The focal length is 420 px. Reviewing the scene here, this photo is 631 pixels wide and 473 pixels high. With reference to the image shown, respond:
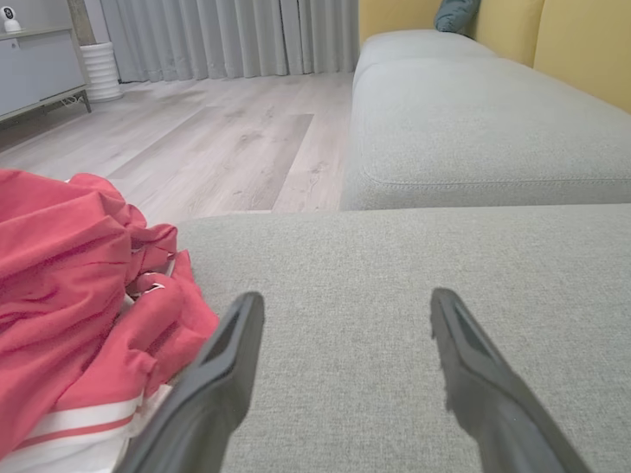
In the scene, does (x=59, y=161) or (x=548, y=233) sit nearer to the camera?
(x=548, y=233)

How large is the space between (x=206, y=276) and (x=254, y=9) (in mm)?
3650

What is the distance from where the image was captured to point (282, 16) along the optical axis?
349.8cm

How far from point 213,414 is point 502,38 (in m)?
2.03

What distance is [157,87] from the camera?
3.52 meters

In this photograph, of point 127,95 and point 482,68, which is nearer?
point 482,68

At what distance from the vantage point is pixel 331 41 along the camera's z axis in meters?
3.55

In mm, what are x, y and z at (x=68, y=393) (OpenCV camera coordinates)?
(-122, 78, 210)

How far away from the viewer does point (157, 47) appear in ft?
12.15

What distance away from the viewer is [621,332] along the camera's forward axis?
240 mm

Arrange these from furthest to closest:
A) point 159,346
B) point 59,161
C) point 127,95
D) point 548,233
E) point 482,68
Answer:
1. point 127,95
2. point 59,161
3. point 482,68
4. point 548,233
5. point 159,346

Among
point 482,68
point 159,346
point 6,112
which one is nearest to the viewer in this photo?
point 159,346

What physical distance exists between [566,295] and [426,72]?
99.4cm

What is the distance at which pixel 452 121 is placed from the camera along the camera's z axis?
2.404 ft

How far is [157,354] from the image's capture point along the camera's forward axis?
0.25 m

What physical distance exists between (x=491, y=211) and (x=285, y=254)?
220 mm

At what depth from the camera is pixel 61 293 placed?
22.7 cm

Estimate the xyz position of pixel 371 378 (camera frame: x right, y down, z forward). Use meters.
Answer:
(0.032, 0.081, 0.235)

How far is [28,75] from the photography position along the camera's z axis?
7.747 ft

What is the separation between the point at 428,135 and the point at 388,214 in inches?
12.07

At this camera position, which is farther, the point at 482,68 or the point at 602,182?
the point at 482,68

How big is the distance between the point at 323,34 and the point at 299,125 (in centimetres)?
171.2

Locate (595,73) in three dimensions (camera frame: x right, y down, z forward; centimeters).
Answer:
(69.3, -40.8, 101.7)
